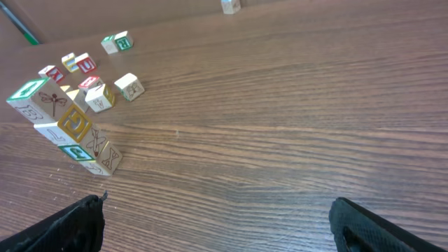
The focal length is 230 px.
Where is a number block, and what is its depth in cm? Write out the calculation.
Position in the image: (39, 100)
Edge pixels: (24, 85), (58, 119)
Span in the image = √((58 - 24)² + (119 - 85)²) = 48 px
Real span ≈ 4.3 cm
Distance = focal length × real span / span in the image = 230 × 4.3 / 48 = 20.6 cm
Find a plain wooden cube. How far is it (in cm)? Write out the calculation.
Position in the image: (128, 84)
Edge pixels: (122, 76), (137, 97)
Span in the image = √((137 - 122)² + (97 - 76)²) = 26 px
Real span ≈ 4.0 cm
Distance = focal length × real span / span in the image = 230 × 4.0 / 26 = 35.4 cm
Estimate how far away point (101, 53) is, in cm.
56.7
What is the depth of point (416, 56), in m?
0.27
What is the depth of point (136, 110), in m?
0.35
